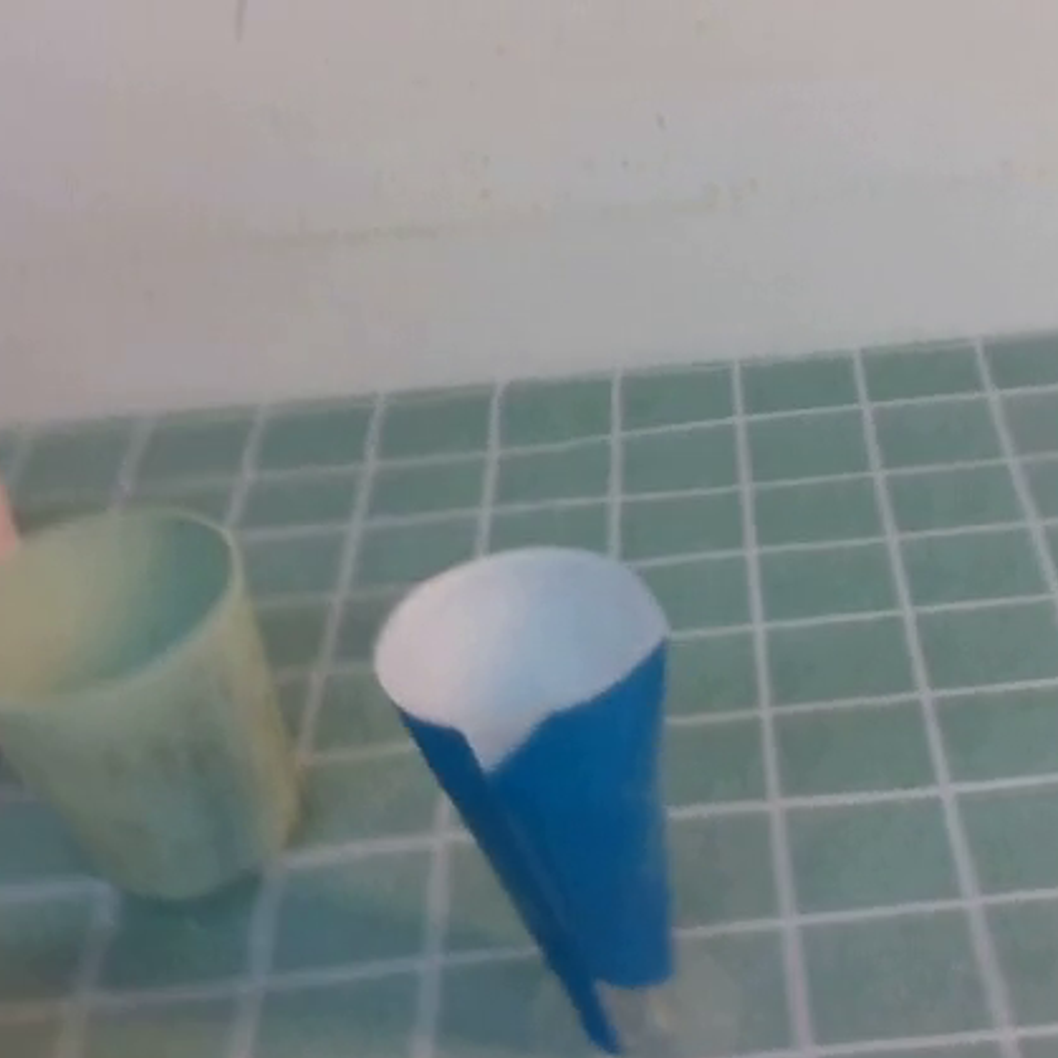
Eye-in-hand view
If the gripper were lined up over the narrow dark blue cone cup at pixel x=521, y=662 but meant to reach the green cup at pixel x=107, y=657, which way should it shift in the image, right or left?

left

If a push sent the narrow dark blue cone cup at pixel x=521, y=662 sliding toward the green cup at pixel x=107, y=657, which direction would it head from the camera's viewpoint, right or left?

left

